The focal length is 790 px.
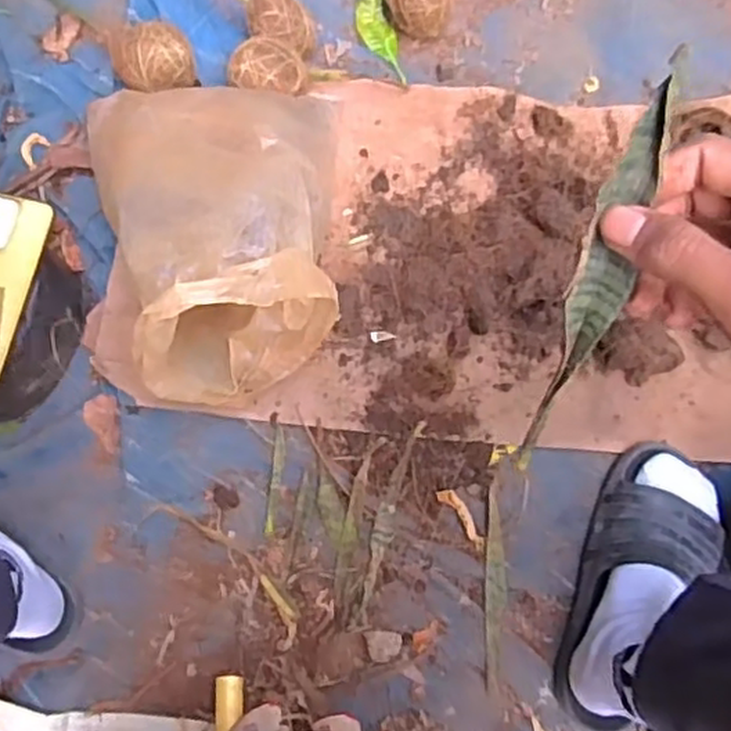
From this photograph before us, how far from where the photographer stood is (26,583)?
63.1cm

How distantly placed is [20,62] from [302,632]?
650 mm

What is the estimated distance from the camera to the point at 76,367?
29.83 inches

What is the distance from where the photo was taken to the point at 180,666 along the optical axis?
2.415 ft

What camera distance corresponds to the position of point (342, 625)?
764mm

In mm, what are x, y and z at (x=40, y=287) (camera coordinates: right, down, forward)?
(-277, -67, 650)

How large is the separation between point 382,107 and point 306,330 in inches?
11.45

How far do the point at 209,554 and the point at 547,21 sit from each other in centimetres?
67.6

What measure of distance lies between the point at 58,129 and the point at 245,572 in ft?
1.615

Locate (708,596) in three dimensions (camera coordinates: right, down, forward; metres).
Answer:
(0.246, 0.168, 0.609)

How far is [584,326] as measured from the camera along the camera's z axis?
1.125ft

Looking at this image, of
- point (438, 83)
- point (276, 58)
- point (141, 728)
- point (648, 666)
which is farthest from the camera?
point (438, 83)

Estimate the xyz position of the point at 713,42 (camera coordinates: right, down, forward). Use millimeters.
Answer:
(369, -347, 908)

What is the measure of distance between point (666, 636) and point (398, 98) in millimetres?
569

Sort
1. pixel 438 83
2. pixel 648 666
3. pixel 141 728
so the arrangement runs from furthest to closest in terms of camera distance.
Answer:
1. pixel 438 83
2. pixel 141 728
3. pixel 648 666

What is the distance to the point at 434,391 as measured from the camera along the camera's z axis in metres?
0.796

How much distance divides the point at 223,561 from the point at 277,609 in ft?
0.228

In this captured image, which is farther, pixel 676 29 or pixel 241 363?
pixel 676 29

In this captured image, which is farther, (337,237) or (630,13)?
(630,13)

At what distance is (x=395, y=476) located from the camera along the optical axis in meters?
0.789

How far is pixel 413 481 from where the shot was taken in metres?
0.791

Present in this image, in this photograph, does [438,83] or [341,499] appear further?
[438,83]

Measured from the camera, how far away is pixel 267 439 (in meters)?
0.780
